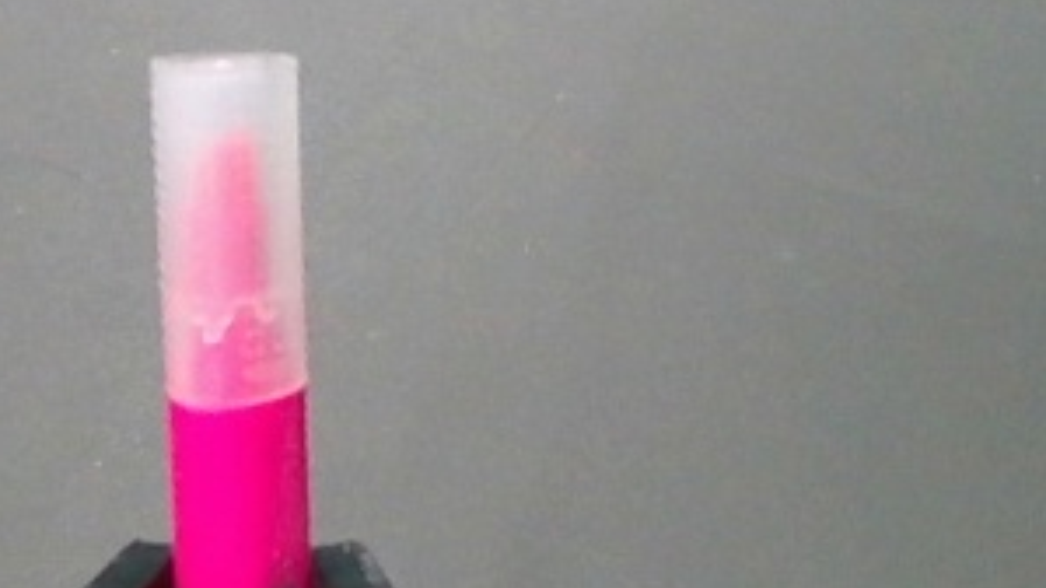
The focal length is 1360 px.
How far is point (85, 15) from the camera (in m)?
0.47
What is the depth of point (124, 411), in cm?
34.6
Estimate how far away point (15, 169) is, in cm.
40.7
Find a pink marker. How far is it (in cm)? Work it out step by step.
Pixel: (239, 537)
Endpoints: (172, 523), (308, 519)
Size in pixels = sqrt((308 - 172)^2 + (523 - 519)^2) = 136 px
True size: about 1.4 cm
Depth = focal length * true size / size in pixels = 1360 * 1.4 / 136 = 14.0 cm
